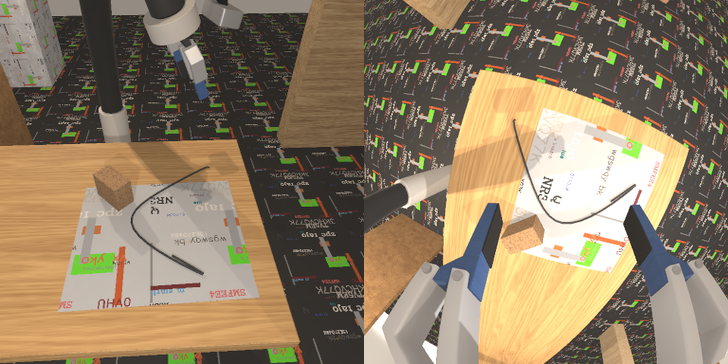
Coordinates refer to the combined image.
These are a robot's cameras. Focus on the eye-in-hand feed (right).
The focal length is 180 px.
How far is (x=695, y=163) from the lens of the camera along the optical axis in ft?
3.258

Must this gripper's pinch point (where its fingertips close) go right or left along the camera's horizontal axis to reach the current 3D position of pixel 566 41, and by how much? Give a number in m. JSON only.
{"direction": "right", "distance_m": 0.119}

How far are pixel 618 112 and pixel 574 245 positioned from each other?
1.088 ft

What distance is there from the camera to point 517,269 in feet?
1.467

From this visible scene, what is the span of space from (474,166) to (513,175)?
97 millimetres

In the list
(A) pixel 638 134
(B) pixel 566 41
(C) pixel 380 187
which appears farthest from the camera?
(C) pixel 380 187

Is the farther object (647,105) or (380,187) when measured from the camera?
(380,187)

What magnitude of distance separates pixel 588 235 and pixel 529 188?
0.598 ft

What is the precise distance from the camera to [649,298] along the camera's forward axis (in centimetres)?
130.2

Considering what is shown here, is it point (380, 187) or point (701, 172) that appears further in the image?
point (380, 187)

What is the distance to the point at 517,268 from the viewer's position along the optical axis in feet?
1.463

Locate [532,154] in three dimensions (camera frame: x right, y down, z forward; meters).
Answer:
(-0.030, -0.059, 0.374)

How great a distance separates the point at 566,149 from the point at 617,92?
0.857 meters

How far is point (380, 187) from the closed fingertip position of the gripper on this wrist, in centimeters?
203.7

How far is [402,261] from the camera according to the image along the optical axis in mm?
822

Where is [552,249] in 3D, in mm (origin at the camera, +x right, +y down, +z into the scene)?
(18, 172, 424)

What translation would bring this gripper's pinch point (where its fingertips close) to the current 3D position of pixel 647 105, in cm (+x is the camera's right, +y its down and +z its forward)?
(65.5, -51.9, 84.8)

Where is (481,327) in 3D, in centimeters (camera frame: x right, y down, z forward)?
(-28.4, 63.3, 54.9)

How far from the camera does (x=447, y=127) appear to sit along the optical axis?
1062 millimetres

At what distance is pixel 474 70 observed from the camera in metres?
0.962

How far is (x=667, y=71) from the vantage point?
86.5cm

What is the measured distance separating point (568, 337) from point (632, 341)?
2174mm

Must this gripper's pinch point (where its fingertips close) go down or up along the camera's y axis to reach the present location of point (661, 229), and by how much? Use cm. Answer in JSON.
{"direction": "down", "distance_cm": 35.0}

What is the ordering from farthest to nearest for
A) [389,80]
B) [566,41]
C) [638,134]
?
1. [389,80]
2. [566,41]
3. [638,134]

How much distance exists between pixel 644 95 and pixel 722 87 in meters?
0.940

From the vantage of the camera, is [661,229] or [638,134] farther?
[661,229]

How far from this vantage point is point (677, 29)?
74.8 cm
